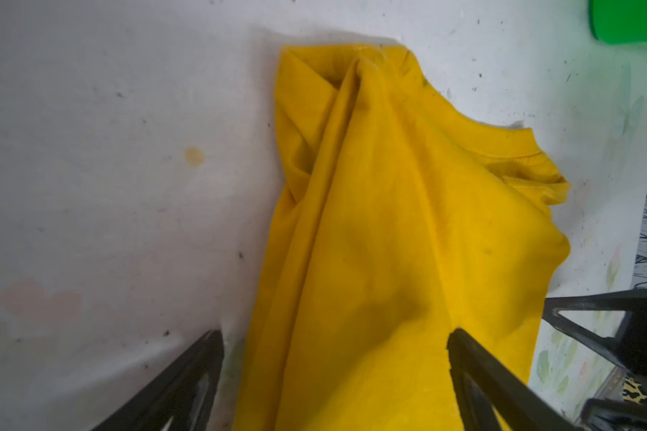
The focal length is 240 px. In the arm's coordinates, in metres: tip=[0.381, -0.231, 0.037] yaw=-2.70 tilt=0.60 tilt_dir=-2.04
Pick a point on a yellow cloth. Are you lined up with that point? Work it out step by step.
Yellow cloth: pixel (360, 258)
Where the gripper would land if it went straight down: (308, 315)
Offset right in the picture ≈ 0.013 m
Offset up in the picture ≈ 0.030 m
Picture right, in the arm's axes = (cos(yaw), sin(yaw)) = (cos(-2.70), sin(-2.70)) = (-0.904, -0.427)
Picture up, in the arm's axes = (-sin(yaw), cos(yaw)) = (0.427, -0.904)
Move = offset right · picture right + offset up · picture up = 0.013 · (-0.904, -0.427) + 0.030 · (0.427, -0.904) = (0.001, -0.033) m
Goal = tip + move = (0.381, -0.231) + (0.001, -0.033) = (0.382, -0.264) m
Length of the move = √(0.001² + (-0.033)²) = 0.033 m
Lined up (within 0.02 m)? 0.033 ≥ 0.02, so no
